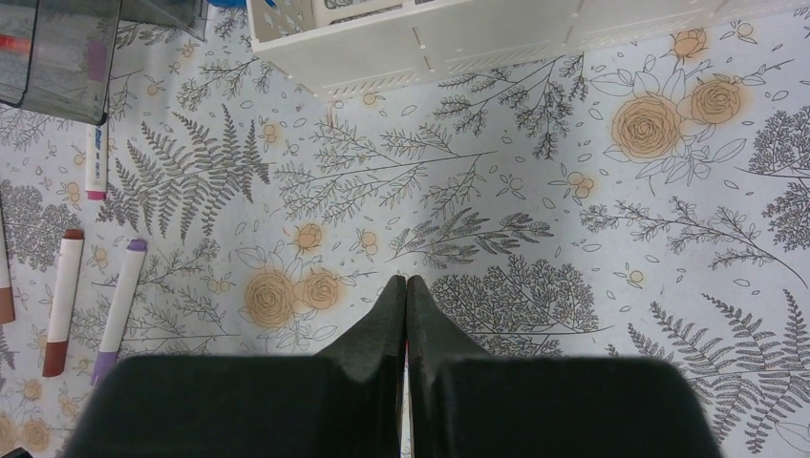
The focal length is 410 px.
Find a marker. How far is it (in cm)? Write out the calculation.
Location: (72, 247)
Endpoints: (52, 376), (74, 229)
Size in pixels = √((74 - 52)² + (376 - 229)²) = 149 px
True size ≈ 12.3 cm
Depth = focal length · true size / size in pixels = 410 · 12.3 / 149 = 33.8 cm
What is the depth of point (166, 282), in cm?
32.2
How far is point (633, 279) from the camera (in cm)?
25.8
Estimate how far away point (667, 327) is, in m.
0.255
